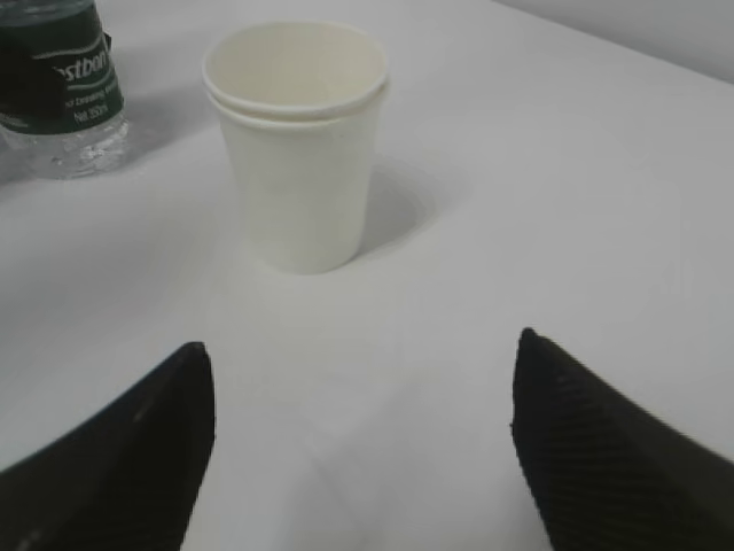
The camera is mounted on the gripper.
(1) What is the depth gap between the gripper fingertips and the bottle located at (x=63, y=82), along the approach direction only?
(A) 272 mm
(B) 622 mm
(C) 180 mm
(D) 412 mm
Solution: (C) 180 mm
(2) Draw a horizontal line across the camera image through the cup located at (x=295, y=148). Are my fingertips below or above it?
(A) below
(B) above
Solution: (A) below
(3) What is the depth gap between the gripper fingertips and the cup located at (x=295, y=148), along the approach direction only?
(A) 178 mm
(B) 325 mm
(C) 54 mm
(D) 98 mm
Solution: (D) 98 mm
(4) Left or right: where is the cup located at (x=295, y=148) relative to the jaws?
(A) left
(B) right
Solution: (A) left
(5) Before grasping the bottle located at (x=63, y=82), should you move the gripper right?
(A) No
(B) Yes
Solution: (A) No
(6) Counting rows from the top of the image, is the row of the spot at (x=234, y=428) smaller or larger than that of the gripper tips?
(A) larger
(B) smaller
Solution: (A) larger
